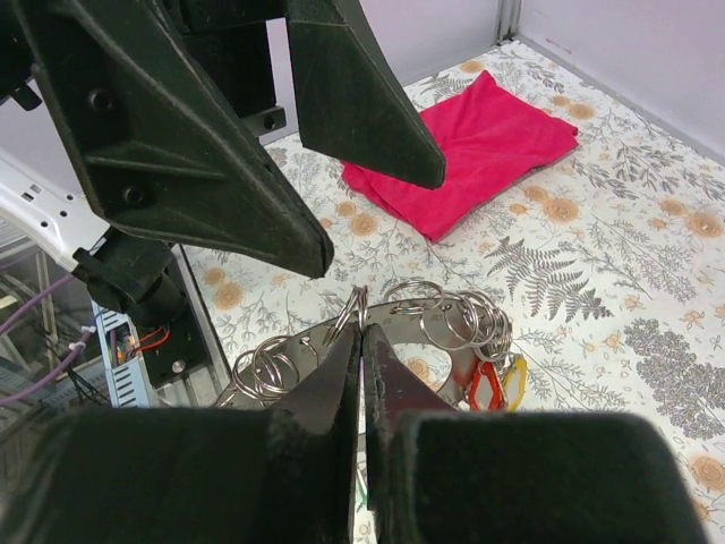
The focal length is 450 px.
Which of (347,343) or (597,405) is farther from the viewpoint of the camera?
(597,405)

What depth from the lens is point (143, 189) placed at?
0.145m

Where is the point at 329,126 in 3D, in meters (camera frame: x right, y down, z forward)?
(-0.015, -0.061, 0.178)

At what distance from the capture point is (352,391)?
0.298 feet

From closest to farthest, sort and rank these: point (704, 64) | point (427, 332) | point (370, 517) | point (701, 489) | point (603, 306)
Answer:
point (370, 517)
point (427, 332)
point (701, 489)
point (603, 306)
point (704, 64)

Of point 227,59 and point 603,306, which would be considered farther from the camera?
point 603,306

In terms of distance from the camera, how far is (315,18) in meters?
0.156

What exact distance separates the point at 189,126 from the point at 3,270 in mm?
719

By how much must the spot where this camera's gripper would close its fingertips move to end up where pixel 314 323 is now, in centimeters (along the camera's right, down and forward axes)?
(-6.1, 3.7, 37.9)

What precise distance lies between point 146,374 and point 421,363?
1.041ft

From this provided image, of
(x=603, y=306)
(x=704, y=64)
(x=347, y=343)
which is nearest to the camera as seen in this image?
(x=347, y=343)

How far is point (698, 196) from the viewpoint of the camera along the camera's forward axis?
0.577 meters

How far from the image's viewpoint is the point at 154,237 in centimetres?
14.3

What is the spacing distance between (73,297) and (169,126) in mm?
597

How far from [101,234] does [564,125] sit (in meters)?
0.625

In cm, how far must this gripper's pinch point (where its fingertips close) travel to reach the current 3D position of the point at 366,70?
9.1

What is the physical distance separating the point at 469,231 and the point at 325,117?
0.433 metres

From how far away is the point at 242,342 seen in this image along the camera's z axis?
1.717ft

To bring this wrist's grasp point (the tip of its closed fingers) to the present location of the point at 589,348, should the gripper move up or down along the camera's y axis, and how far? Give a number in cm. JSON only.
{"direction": "down", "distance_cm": 5.8}

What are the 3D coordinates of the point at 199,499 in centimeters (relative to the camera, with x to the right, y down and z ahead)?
(-1.2, 1.5, 3.0)

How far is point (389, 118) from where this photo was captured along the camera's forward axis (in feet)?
0.518

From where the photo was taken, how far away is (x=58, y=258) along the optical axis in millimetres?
416

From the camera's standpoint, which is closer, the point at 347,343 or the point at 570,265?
the point at 347,343

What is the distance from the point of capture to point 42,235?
0.402 m

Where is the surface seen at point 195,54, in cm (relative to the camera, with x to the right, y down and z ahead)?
(-5.9, -7.7, 15.2)

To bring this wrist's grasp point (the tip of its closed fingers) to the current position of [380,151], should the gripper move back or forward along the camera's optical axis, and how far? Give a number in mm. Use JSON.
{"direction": "forward", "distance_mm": 19}
